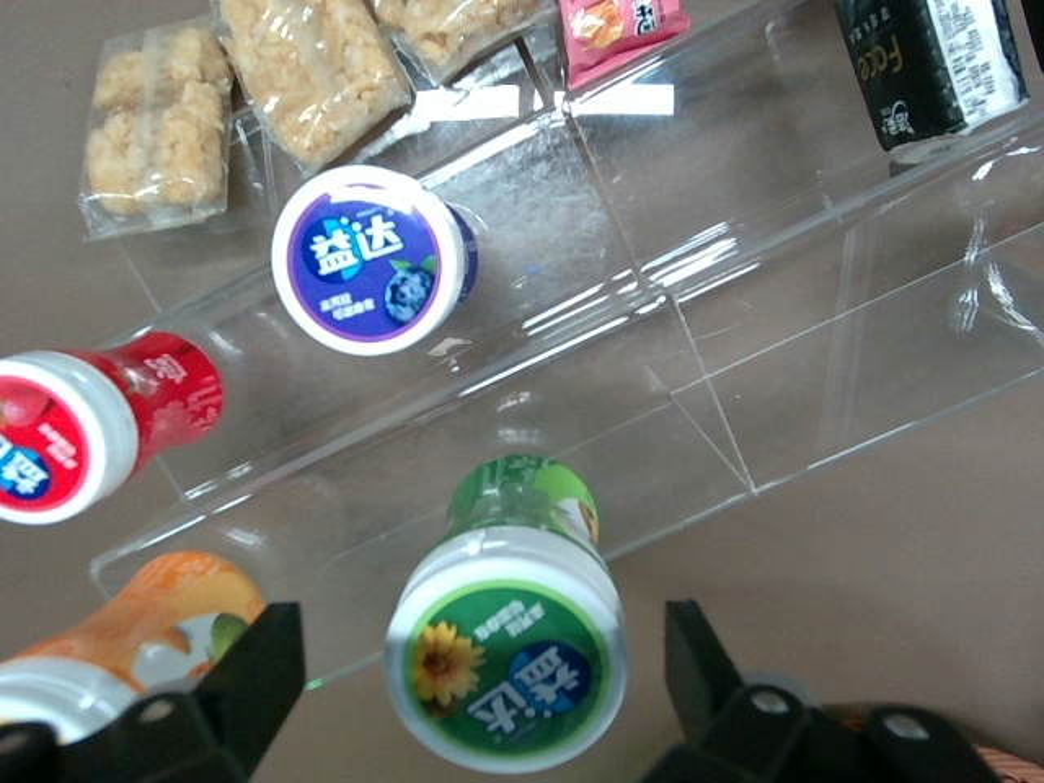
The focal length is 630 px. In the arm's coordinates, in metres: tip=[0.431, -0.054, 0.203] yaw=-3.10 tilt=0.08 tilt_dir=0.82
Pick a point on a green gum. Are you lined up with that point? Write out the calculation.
Green gum: pixel (504, 648)
Spot straight below the gripper: (489, 608)
Offset right in the picture ~ 0.006 m
Offset up in the picture ~ 0.001 m
Picture right, in the arm's axes = (cos(yaw), sin(yaw)) = (cos(-3.10), sin(-3.10)) = (-0.999, -0.042)
Picture up, in the arm's axes = (-sin(yaw), cos(yaw)) = (0.042, -0.999)
Move = offset right * picture right + offset up * picture up = 0.006 * (-0.999, -0.042) + 0.001 * (0.042, -0.999) = (-0.006, -0.001) m
Goal = tip + move = (0.431, -0.054) + (-0.006, -0.001) = (0.425, -0.055) m
Distance to move = sqrt((-0.006)**2 + (-0.001)**2) = 0.006 m
Lined up (within 0.02 m)? 0.006 < 0.02, so yes
